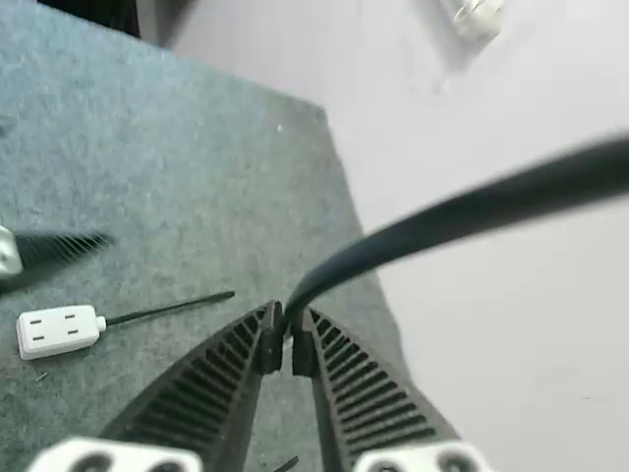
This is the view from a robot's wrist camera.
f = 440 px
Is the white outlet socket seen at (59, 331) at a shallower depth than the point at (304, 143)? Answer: yes
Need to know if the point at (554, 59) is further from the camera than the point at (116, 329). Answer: yes
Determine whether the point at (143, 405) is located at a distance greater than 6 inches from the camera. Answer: no
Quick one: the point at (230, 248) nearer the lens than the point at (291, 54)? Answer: yes
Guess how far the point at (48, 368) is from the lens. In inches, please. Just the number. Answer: 12.7
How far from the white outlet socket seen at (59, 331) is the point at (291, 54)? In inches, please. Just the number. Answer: 26.0
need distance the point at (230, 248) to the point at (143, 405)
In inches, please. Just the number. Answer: 15.7
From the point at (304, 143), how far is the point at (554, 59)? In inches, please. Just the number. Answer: 13.1
